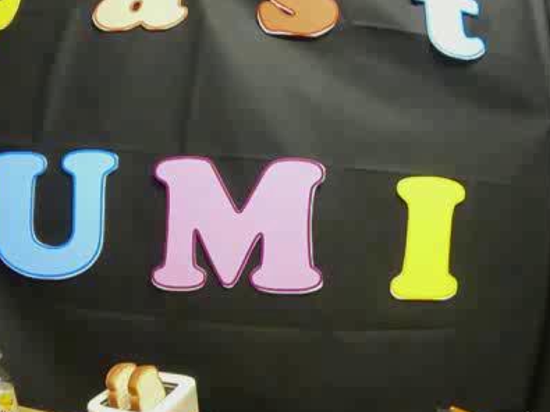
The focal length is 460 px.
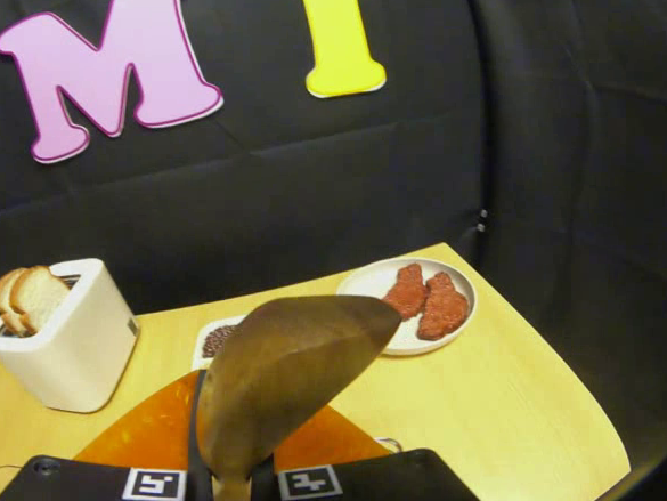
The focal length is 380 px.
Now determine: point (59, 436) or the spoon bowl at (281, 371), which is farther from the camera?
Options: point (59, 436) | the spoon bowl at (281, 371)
point (59, 436)
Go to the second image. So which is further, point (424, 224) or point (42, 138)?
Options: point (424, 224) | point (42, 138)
point (424, 224)
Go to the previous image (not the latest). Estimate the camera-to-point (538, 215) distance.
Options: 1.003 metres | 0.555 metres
1.003 metres
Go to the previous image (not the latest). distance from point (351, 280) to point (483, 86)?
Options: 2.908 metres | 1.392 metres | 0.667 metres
0.667 metres
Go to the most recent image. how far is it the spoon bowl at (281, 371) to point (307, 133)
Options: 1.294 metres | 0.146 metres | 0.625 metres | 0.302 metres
0.625 metres
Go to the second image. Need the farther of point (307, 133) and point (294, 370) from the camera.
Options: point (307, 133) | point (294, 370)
point (307, 133)
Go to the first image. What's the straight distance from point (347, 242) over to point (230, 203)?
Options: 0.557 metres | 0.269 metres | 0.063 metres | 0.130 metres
0.269 metres
